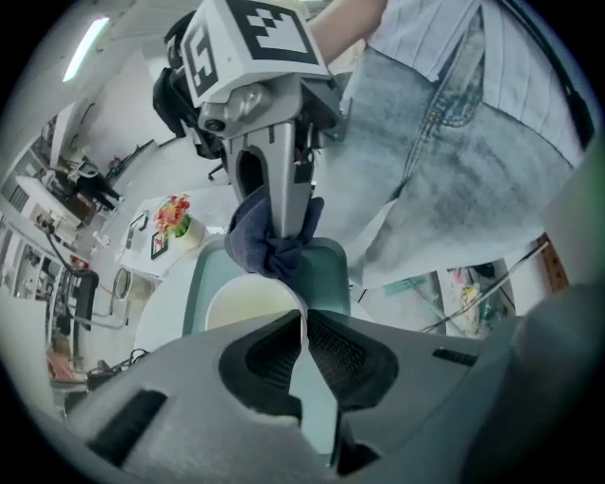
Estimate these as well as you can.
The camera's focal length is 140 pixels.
> The mug at pixel (248, 302): more than 90 mm from the lens or not? Reply YES or NO.
YES
> Estimate the distance from the camera to point (320, 254).
Point (320, 254) lies at roughly 210 mm from the camera.
> Depth to point (393, 218), please.
The z-distance from the camera to point (393, 218) is 229 mm.
> Camera distance of point (303, 258)?
Point (303, 258) is at a depth of 210 mm.
> does point (229, 187) exceed 500 mm in distance from the camera
Reply YES or NO.
YES
> How far off is point (229, 187) from the mug at pixel (248, 302)?
The mug at pixel (248, 302) and point (229, 187) sit about 675 mm from each other.
> Can you tell if point (374, 166) is more than 400 mm away from the camera? Reply YES or NO.
NO
> Which of point (310, 369) and point (354, 156) is the camera farther from?
Between point (310, 369) and point (354, 156), the one lying at greater depth is point (354, 156).
